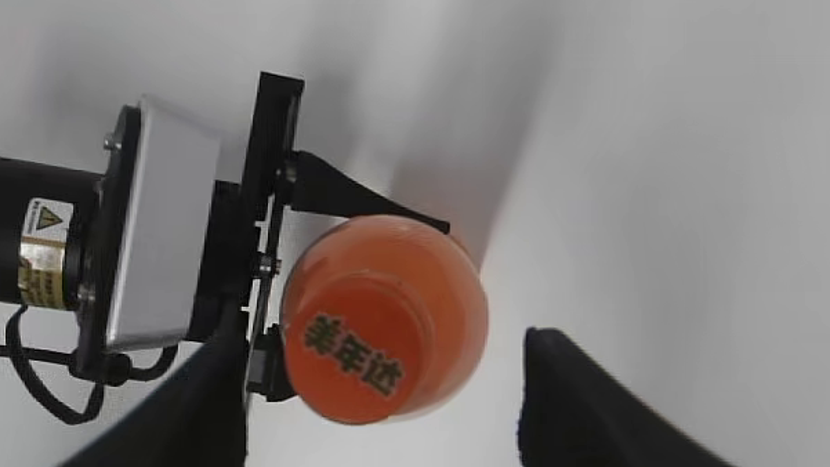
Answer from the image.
**Question:** my fingertips and the cap at <350, 341>: how far apart?
[A] 0.019 m
[B] 0.030 m
**Answer:** [A] 0.019 m

